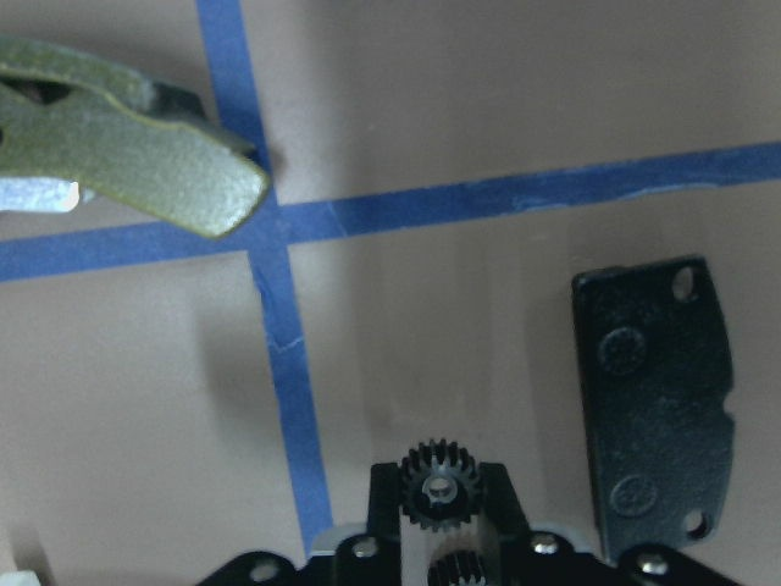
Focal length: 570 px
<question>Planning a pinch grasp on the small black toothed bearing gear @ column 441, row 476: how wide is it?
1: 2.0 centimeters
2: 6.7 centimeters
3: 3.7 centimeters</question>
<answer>1: 2.0 centimeters</answer>
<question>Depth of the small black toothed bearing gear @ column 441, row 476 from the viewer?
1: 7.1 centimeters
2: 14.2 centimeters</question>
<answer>2: 14.2 centimeters</answer>
